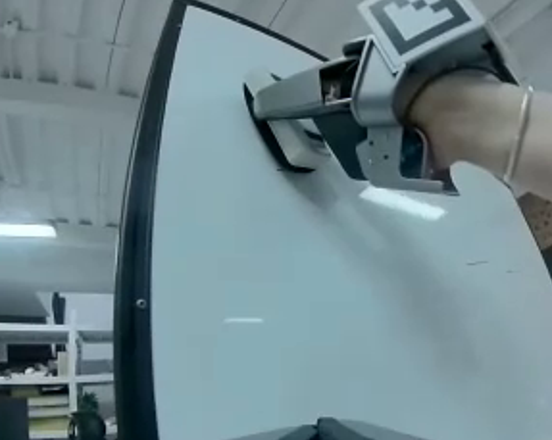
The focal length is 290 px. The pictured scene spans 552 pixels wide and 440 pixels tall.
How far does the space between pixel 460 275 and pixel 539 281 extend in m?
0.522

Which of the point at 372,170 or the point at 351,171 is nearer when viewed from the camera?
the point at 372,170

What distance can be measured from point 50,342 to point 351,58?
307.2 centimetres

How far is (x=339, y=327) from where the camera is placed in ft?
0.682

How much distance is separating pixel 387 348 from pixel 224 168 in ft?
0.676

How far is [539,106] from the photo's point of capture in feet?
0.421

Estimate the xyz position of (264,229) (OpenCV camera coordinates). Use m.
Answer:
(-0.009, 0.007, 0.227)

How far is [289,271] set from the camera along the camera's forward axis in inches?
8.47

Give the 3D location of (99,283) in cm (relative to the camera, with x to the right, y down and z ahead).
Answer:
(-200.6, 63.4, 300.9)

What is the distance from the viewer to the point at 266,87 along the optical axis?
0.248 m

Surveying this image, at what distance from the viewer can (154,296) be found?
16.2 cm

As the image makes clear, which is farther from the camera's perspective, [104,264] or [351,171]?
[104,264]

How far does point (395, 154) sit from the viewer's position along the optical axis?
0.188 metres

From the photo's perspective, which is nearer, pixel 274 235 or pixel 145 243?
pixel 145 243

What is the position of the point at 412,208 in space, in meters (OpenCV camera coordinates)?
(0.181, -0.021, 0.367)

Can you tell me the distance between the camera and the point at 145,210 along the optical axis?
0.189m

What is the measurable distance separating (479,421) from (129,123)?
202.8 centimetres

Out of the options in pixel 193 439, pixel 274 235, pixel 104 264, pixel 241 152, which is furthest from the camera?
pixel 104 264

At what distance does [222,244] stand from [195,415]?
112mm

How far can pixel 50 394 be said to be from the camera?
1550mm

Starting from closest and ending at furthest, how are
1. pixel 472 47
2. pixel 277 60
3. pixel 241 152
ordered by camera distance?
pixel 472 47, pixel 241 152, pixel 277 60

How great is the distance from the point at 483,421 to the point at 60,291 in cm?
373.9

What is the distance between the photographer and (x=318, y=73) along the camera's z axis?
209mm
